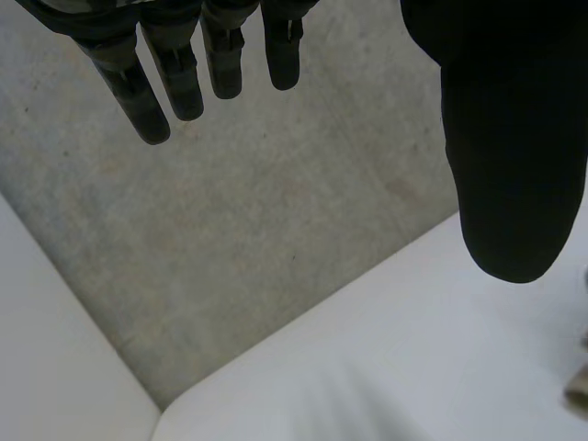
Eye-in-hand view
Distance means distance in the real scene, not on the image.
measured distance the point at (x=436, y=87) to the point at (x=403, y=72):
8 cm.
camera depth of the point at (x=403, y=72):
67 cm.
lens-to-point at (x=40, y=106) distance:
53 cm.
the point at (x=240, y=162) distance from lens:
62 cm.
sensor-to-point at (x=226, y=193) distance:
62 cm.
depth at the point at (x=278, y=145):
63 cm.
